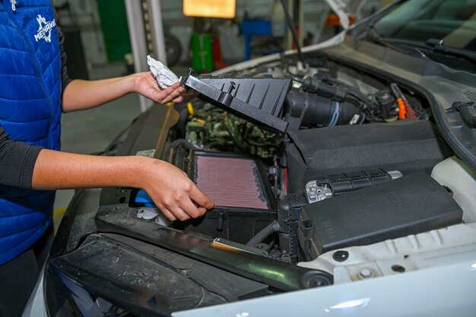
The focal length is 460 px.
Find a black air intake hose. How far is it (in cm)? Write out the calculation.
Pixel: (320, 110)
Edge pixels: (286, 103), (362, 118)
Apparent span = sqrt((362 - 286)**2 + (118 - 103)**2) = 77 px
True span ~ 19.8 cm
Distance from the camera = focal length * true span / apparent span = 460 * 19.8 / 77 = 118.3 cm
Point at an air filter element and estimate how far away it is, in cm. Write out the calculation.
Pixel: (231, 181)
Edge pixels: (194, 163), (270, 201)
Apparent span = sqrt((270 - 194)**2 + (201 - 163)**2) = 85 px
True span ~ 20.1 cm
Distance from the camera = focal length * true span / apparent span = 460 * 20.1 / 85 = 108.8 cm
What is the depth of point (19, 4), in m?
0.94
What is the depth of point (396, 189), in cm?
84.9
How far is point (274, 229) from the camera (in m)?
0.94
